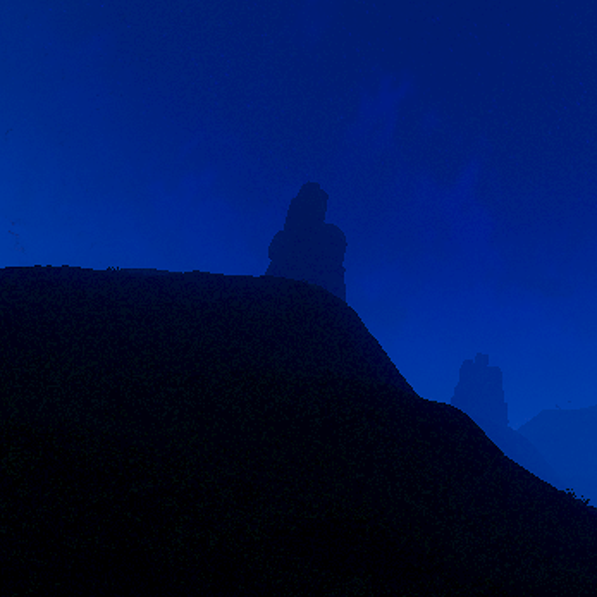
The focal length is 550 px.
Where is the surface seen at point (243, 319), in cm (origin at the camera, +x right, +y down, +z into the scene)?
(-359, 146, 3840)

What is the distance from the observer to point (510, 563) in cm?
2277

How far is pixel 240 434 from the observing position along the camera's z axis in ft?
70.8

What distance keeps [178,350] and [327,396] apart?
8.91 meters

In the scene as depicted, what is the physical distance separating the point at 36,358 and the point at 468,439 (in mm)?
21099

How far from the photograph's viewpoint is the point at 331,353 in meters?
39.5

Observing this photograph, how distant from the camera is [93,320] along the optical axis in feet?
106

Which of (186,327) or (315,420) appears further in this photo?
(186,327)

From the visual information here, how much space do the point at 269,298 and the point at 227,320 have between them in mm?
7126

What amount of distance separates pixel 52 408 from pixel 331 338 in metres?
23.6

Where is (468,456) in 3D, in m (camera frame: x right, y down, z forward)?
(8.78, 8.18, 27.36)

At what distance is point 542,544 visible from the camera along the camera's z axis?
23.9m

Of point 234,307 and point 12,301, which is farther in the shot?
point 234,307

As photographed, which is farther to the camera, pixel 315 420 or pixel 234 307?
pixel 234 307

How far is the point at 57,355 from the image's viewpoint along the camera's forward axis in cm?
2702

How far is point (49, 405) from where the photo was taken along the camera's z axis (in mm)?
21735

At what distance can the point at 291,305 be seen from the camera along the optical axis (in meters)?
42.9

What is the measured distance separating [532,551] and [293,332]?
21310 mm

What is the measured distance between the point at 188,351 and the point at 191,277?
1832cm

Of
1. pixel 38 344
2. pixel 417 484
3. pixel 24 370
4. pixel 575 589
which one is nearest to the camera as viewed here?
pixel 575 589

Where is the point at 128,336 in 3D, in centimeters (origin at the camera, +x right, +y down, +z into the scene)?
(-887, 206, 3075)

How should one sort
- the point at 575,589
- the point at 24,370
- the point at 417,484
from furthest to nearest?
the point at 24,370 → the point at 417,484 → the point at 575,589

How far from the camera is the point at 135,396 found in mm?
24355
